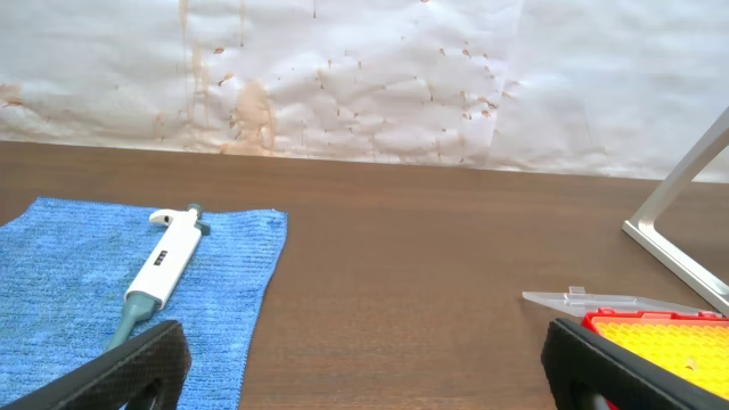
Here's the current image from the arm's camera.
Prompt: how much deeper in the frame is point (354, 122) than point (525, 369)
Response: 29.8 cm

